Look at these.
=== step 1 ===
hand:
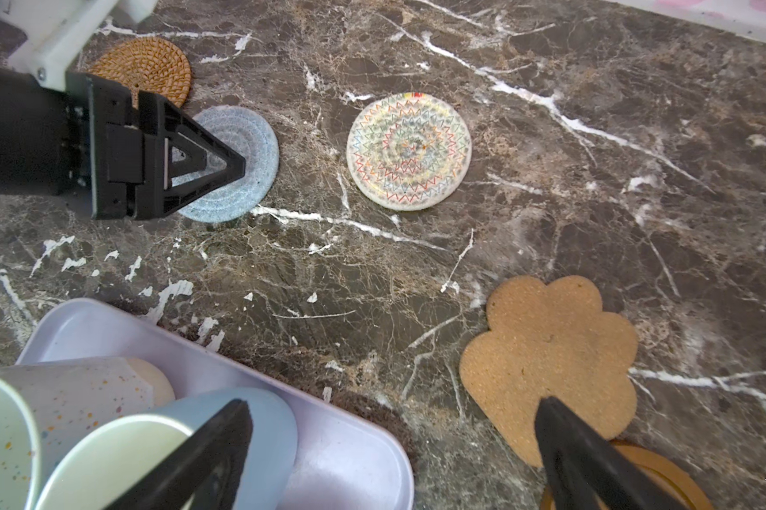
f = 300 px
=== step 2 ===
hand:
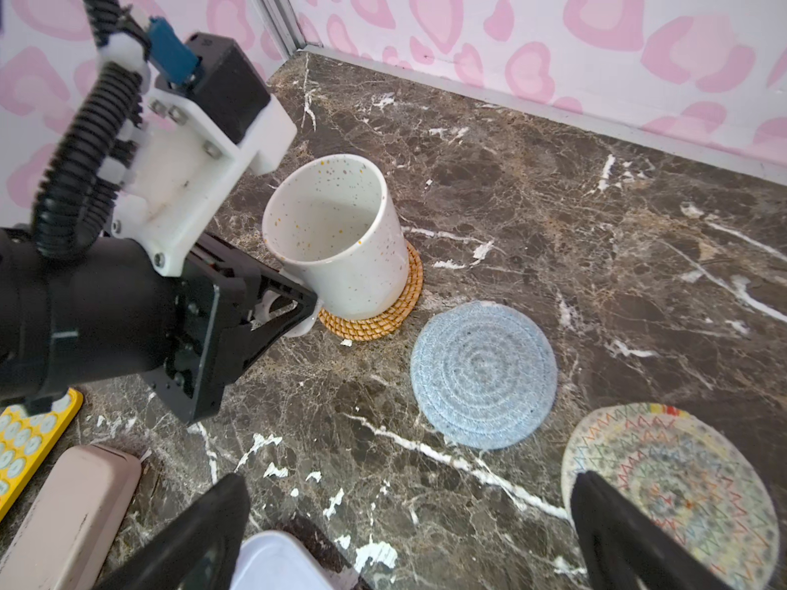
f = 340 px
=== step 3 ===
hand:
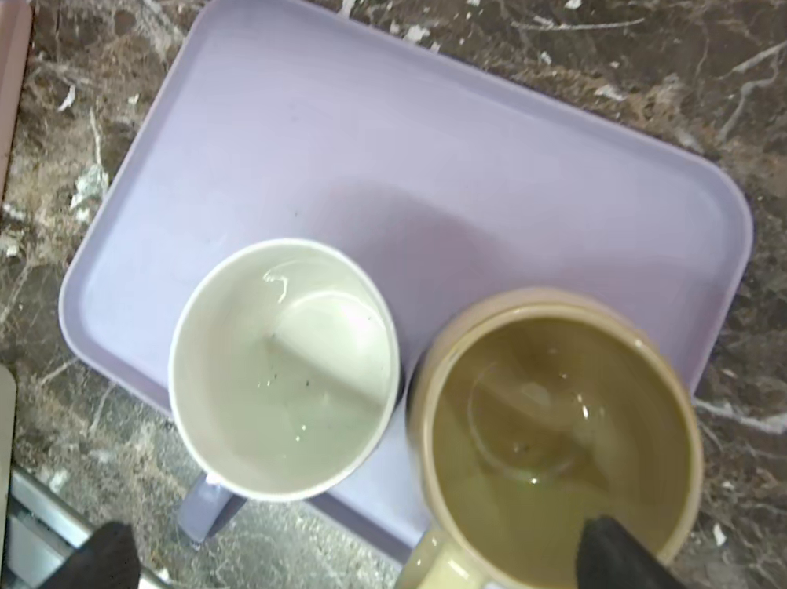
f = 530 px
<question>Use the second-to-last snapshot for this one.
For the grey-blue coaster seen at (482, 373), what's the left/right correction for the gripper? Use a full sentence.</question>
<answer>Laterally, the grey-blue coaster seen at (482, 373) lies away from the gripper tips by 6.0 centimetres to the right.</answer>
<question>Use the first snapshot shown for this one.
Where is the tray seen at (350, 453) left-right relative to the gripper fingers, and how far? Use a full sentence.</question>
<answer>Laterally, the tray seen at (350, 453) lies away from the gripper tips by 2.6 centimetres to the left.</answer>
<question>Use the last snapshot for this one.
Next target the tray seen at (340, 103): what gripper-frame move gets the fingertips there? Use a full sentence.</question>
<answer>The displacement from the fingertips to the tray seen at (340, 103) in the end-effector frame is 0.4 centimetres to the left, 2.1 centimetres up and 23.7 centimetres forward.</answer>
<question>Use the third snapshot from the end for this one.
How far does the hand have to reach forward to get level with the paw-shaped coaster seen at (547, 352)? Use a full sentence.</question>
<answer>The approach-axis offset between the TCP and the paw-shaped coaster seen at (547, 352) is 9.6 centimetres.</answer>
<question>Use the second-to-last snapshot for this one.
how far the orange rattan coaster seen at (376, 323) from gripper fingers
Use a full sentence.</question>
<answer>Measured at the fingertips, my distance to the orange rattan coaster seen at (376, 323) is 19.9 centimetres.</answer>
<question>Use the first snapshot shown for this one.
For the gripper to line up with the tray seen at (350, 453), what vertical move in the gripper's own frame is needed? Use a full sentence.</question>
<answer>In the tool frame, the up-or-down offset from the tool line to the tray seen at (350, 453) is 12.9 centimetres down.</answer>
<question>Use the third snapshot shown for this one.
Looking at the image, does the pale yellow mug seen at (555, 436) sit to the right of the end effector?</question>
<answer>Yes.</answer>
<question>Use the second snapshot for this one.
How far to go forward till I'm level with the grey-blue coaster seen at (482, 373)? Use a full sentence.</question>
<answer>Ignoring sideways offset, the grey-blue coaster seen at (482, 373) is ahead of the fingertips along the gripper's pointing direction by 14.0 centimetres.</answer>
